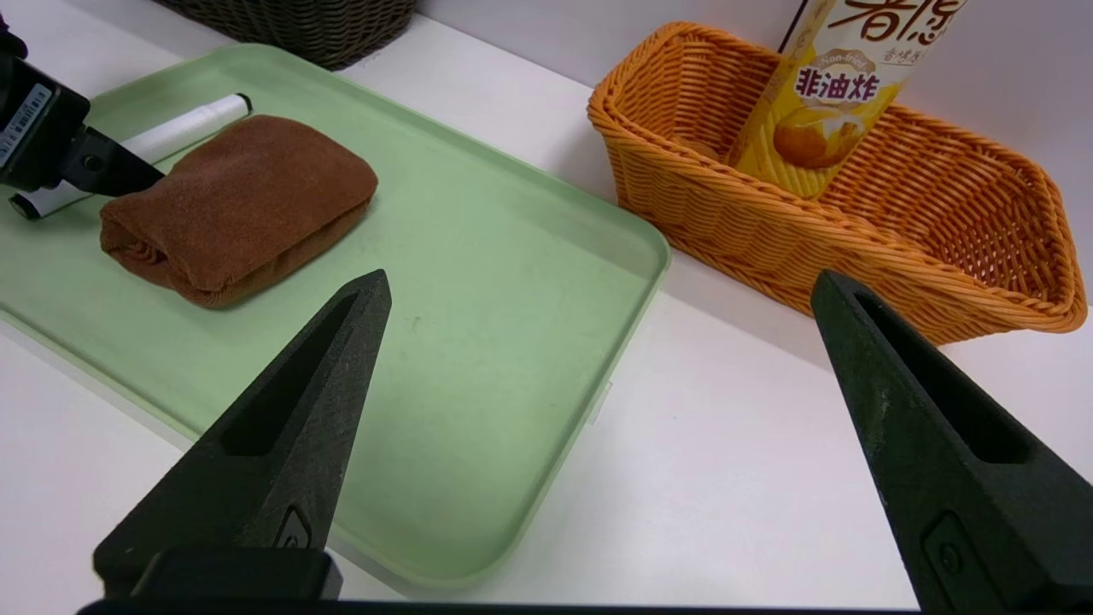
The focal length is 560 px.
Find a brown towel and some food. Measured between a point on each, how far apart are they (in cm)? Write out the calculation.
Brown towel: pixel (263, 195), depth ≈ 27.8 cm
Food: pixel (863, 39), depth ≈ 28.2 cm
Difference in the image plane ≈ 31.6 cm
Depth difference = 28.2 - 27.8 = 0.4 cm
Distance = √(difference in the image plane² + depth difference²) = √(31.6² + 0.4²) = 31.6 cm
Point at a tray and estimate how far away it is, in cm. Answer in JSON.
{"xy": [525, 267], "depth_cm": 34.9}
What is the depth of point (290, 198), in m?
0.286
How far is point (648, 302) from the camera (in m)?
0.340
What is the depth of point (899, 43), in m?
0.279
